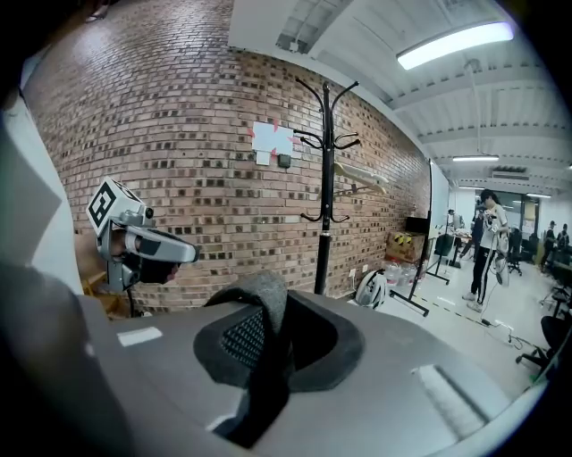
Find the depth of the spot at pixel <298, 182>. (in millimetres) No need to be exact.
985mm
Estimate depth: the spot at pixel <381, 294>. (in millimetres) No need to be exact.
1187mm
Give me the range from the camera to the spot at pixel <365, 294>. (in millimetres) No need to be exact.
1286mm
